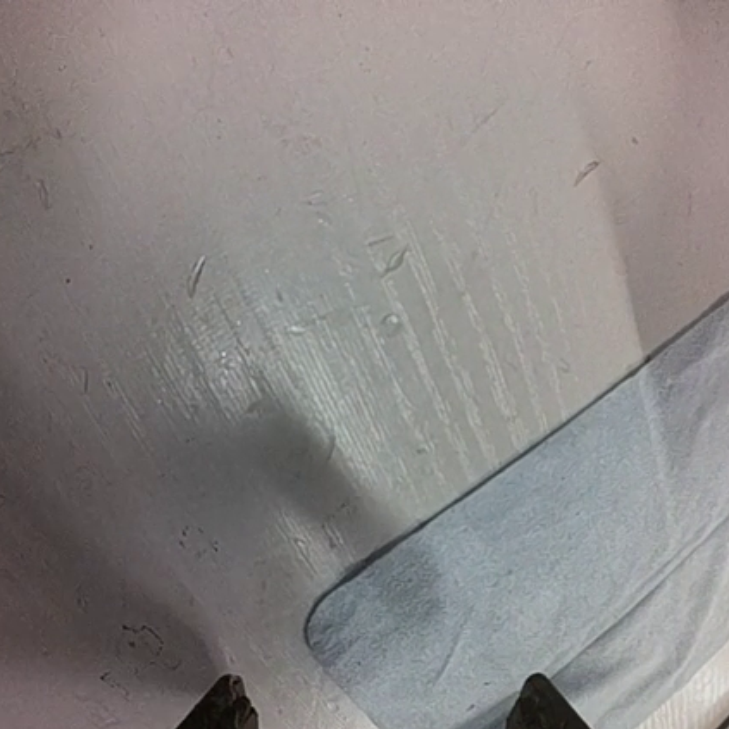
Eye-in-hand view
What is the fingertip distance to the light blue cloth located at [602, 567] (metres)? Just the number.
0.066
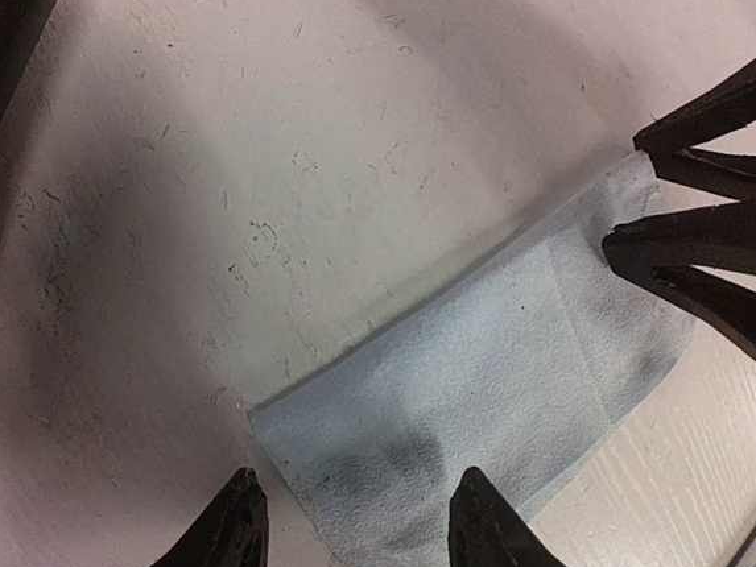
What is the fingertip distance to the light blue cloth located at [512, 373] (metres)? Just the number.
0.050
